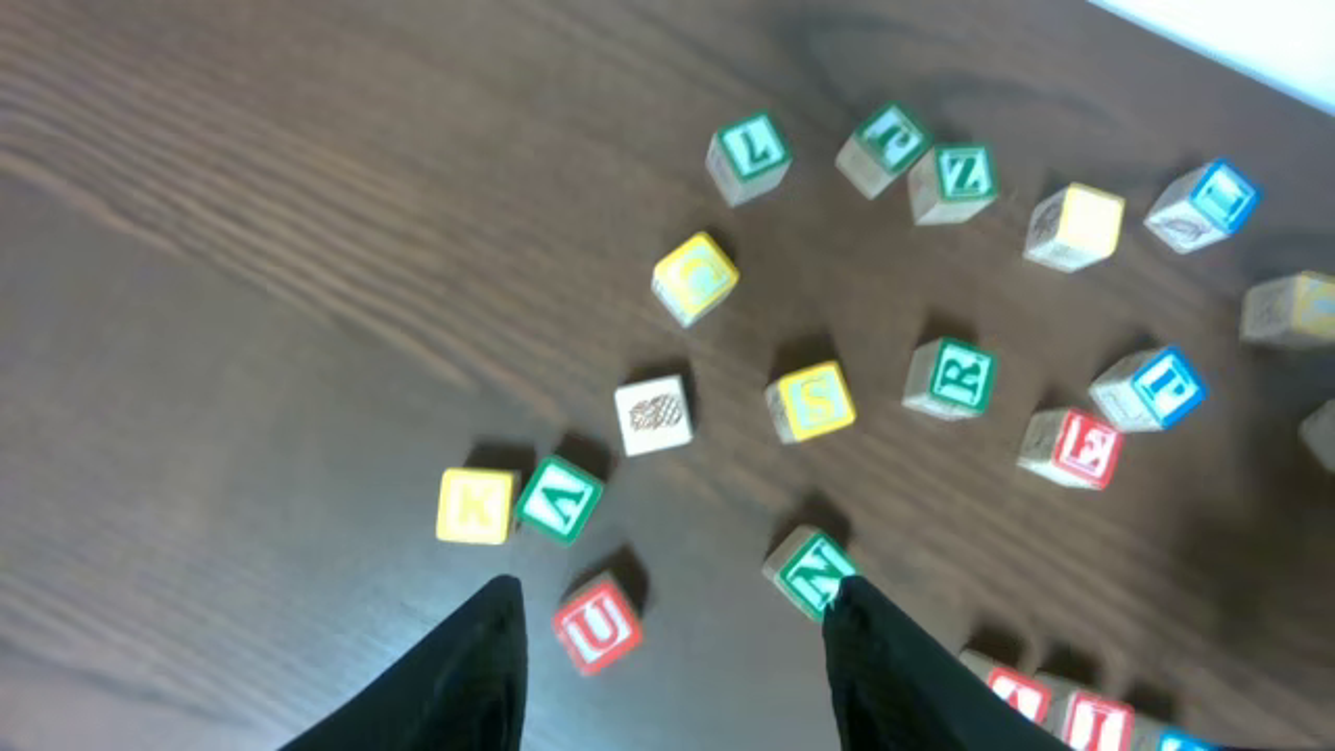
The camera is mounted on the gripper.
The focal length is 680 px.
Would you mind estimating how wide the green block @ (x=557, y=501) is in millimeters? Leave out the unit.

30

